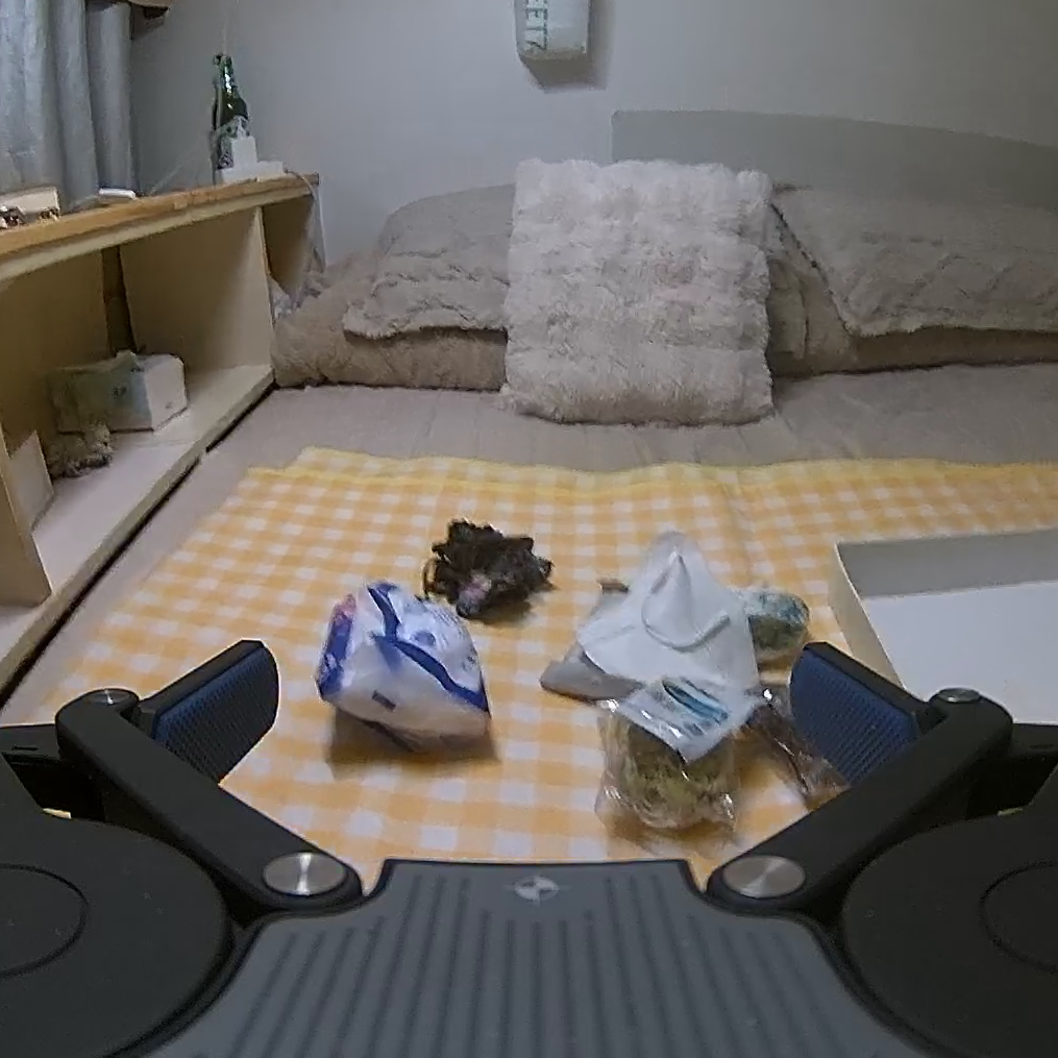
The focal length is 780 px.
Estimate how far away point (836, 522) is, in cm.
71.1
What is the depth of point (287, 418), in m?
0.987
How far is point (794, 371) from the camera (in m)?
1.136
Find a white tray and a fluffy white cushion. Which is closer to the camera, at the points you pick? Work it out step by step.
White tray: pixel (1055, 624), depth ≈ 50.7 cm
Fluffy white cushion: pixel (639, 290), depth ≈ 96.8 cm
Depths: 50.7 < 96.8
Closer: white tray
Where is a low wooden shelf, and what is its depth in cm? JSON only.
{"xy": [16, 353], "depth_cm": 80.2}
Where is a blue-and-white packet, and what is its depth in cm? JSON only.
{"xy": [404, 665], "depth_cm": 42.1}
